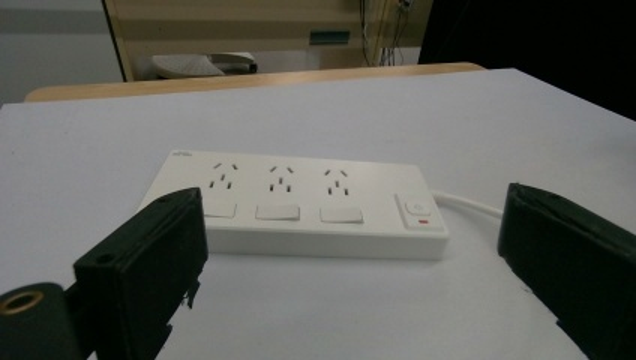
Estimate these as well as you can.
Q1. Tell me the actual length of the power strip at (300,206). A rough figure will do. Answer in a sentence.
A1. The longest measurement of the power strip at (300,206) is around 8 in.

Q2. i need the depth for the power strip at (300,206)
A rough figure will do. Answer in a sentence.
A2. Looking through the camera, the power strip at (300,206) is about 9 in away.

